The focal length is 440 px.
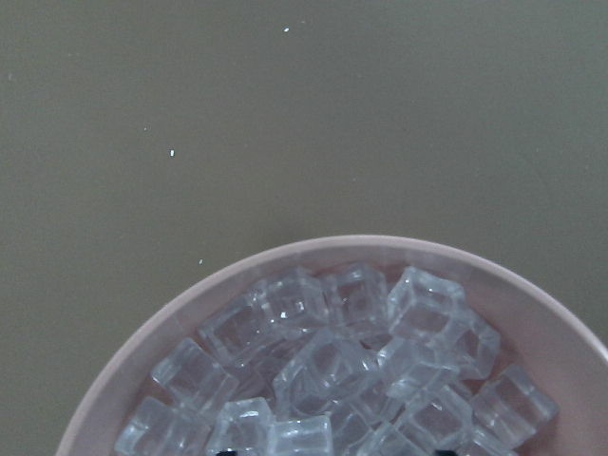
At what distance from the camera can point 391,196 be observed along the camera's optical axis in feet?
0.79

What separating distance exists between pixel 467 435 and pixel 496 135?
15.7 centimetres

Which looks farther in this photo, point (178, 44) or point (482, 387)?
point (178, 44)

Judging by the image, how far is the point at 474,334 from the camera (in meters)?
0.17

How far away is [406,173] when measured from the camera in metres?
0.24

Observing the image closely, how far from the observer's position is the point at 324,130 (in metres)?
0.24

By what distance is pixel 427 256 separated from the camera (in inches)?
5.99

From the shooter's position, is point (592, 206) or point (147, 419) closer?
point (147, 419)

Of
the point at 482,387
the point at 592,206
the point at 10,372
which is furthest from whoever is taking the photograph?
the point at 592,206

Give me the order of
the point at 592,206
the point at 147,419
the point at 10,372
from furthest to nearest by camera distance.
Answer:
the point at 592,206
the point at 10,372
the point at 147,419

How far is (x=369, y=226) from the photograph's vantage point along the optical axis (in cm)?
23.8

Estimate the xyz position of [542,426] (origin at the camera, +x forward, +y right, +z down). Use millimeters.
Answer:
(179, 97, 80)

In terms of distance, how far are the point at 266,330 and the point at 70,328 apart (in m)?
0.12

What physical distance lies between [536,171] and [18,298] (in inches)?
11.18

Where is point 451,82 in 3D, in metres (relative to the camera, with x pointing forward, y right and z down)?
(0.247, 0.082, -0.083)

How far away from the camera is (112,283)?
9.01 inches

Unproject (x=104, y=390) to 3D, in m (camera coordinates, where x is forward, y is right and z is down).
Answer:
(0.144, -0.065, 0.052)

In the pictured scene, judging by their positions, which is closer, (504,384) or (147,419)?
(147,419)

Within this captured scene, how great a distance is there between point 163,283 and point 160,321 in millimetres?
74

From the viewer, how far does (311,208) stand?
0.24m

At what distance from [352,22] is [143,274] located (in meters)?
0.18

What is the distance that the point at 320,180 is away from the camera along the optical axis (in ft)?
0.78

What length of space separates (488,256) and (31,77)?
10.41 inches
